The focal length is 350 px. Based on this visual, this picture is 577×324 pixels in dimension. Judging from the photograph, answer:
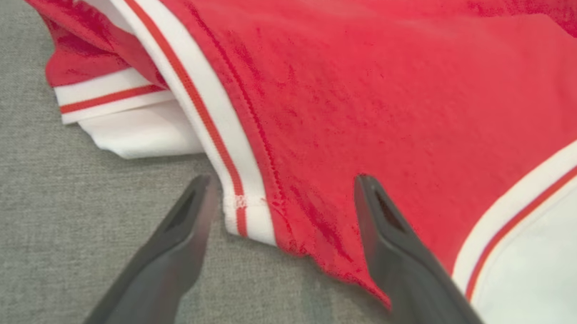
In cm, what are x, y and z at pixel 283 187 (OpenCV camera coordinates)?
(-0.2, 1.0, 13.1)

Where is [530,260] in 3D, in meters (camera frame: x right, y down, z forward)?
(0.105, 0.043, 0.152)

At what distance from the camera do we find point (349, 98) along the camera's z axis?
0.138m

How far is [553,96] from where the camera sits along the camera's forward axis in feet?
0.594

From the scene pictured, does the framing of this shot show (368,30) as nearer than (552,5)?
Yes

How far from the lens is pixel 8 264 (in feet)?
0.378

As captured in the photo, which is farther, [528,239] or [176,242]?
[528,239]

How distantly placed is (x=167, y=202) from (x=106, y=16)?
77mm

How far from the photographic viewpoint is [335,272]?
130 millimetres

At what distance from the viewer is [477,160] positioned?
0.507 feet

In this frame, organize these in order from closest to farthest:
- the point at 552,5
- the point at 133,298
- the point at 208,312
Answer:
the point at 133,298
the point at 208,312
the point at 552,5

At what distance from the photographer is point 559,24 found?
23.0cm

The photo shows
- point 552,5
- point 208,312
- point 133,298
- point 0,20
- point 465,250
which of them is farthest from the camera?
point 552,5

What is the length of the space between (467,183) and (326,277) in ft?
0.239

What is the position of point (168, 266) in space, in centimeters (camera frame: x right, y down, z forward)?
(-2.6, 2.2, 7.3)

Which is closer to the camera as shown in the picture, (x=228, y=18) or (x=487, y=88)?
(x=228, y=18)

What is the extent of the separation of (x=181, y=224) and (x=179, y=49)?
7.0 cm

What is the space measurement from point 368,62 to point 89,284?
0.137 metres

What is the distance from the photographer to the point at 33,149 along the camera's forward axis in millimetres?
136

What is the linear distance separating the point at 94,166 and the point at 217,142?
0.055 m

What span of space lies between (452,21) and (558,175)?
0.098m

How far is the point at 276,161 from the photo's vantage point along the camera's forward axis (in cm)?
13.0

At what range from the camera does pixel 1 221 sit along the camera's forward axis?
0.397 feet
